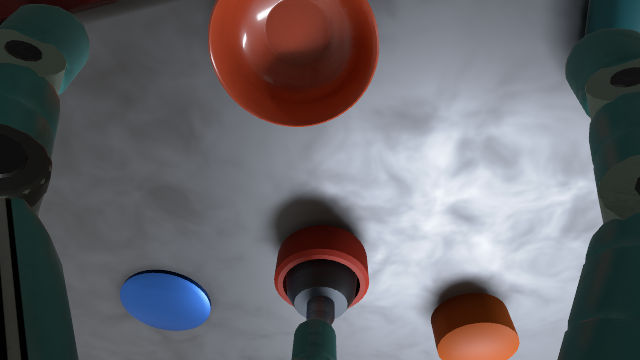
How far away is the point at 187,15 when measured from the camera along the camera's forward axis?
12.36 inches

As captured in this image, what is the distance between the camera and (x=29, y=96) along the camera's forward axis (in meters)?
0.08

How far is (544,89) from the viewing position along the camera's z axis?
340 millimetres

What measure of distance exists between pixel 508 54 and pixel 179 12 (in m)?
0.25

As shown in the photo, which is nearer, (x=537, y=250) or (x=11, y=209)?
(x=11, y=209)

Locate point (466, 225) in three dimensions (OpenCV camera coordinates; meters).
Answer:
(0.147, 0.046, 0.425)

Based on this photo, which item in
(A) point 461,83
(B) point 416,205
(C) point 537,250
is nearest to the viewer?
(A) point 461,83

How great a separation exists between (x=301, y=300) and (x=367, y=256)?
96 mm

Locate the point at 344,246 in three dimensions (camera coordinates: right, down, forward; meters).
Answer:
(0.023, 0.063, 0.400)

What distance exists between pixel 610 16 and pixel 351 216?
25.8 cm

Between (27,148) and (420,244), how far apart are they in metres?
0.41

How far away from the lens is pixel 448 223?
42.4 cm

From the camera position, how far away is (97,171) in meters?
0.40

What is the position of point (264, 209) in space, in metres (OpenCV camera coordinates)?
(-0.055, 0.029, 0.420)

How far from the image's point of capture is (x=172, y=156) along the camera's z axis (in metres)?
0.39

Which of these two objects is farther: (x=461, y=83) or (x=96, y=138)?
(x=96, y=138)

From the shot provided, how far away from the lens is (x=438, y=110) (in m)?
0.35

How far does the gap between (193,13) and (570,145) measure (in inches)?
13.02

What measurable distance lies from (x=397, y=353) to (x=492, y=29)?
16.43 inches

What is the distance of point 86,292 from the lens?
0.50 metres

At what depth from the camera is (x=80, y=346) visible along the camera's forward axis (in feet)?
1.86

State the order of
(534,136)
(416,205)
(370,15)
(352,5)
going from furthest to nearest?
1. (416,205)
2. (534,136)
3. (352,5)
4. (370,15)

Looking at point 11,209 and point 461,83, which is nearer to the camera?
point 11,209
